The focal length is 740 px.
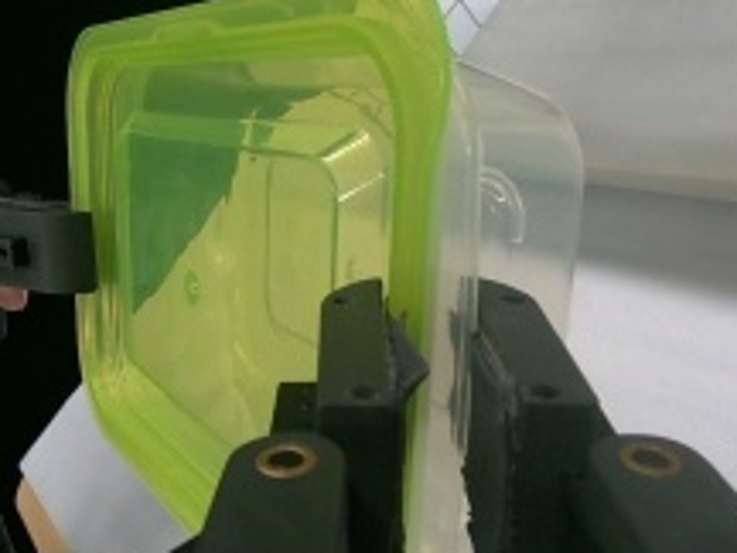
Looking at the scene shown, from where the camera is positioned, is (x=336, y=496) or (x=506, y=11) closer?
(x=336, y=496)

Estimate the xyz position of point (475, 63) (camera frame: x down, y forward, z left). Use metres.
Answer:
(-0.123, 0.433, -0.062)

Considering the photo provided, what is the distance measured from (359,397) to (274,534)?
2.1 cm

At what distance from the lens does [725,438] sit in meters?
0.239

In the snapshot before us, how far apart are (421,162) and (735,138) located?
0.238 meters

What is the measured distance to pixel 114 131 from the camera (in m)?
0.232

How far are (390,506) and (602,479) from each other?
0.071 ft

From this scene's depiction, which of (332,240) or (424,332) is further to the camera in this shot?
(332,240)

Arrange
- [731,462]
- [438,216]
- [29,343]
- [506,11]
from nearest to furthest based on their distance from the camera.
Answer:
1. [438,216]
2. [731,462]
3. [506,11]
4. [29,343]

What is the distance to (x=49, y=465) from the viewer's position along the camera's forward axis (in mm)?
498

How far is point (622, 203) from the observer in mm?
320

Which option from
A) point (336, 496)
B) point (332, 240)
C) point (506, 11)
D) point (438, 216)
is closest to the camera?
point (336, 496)

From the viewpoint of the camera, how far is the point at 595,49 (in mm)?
369

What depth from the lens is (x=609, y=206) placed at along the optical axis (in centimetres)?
32.4

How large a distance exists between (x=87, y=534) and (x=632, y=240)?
342 mm

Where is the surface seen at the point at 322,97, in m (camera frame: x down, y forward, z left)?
(-0.042, 0.174, 0.011)

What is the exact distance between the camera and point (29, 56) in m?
1.034

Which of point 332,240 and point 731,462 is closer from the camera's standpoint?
point 332,240

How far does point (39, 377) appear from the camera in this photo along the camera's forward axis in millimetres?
1157

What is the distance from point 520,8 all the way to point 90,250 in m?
0.310

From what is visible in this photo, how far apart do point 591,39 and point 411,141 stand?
1.030ft

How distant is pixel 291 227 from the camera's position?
182 millimetres

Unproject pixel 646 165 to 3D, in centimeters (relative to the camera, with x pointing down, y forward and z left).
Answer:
(-4.6, 30.9, -11.5)
